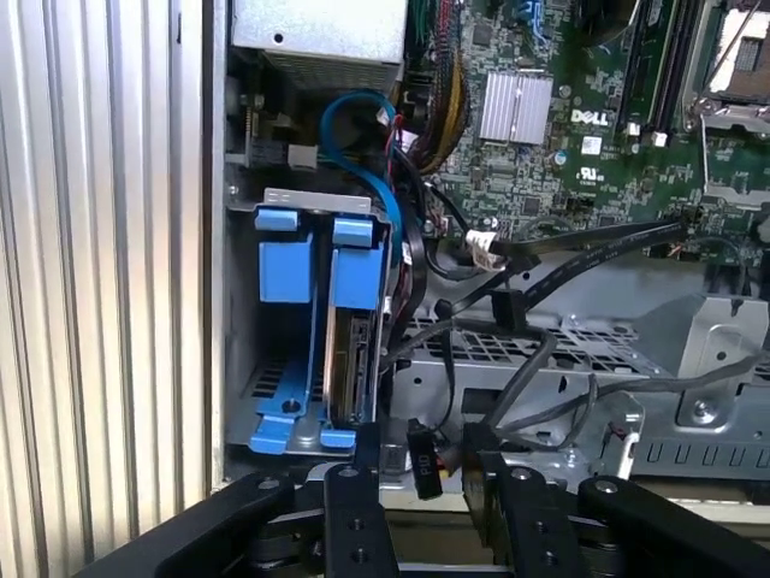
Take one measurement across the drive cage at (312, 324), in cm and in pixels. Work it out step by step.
Physical size ≈ 12.2 cm
Edge pixels: (298, 453), (327, 195)
Apparent size = √((327 - 298)² + (453 - 195)²) = 260 px
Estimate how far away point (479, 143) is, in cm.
32.2
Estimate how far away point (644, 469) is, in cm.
30.4
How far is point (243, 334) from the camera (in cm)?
25.0
